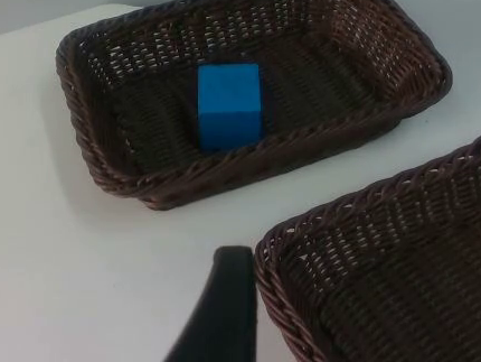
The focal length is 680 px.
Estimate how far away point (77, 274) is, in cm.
51.3
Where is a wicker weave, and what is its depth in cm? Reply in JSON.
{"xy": [347, 67], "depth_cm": 62.5}
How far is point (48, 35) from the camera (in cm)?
70.4
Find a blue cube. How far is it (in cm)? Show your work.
Location: (228, 87)
Edge pixels: (198, 107), (261, 107)
Size in pixels = 261 - 198 = 63 px
Real size ≈ 4.8 cm
Distance from the camera = focal length * real size / size in pixels = 680 * 4.8 / 63 = 51.8 cm
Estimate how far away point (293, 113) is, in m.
0.590
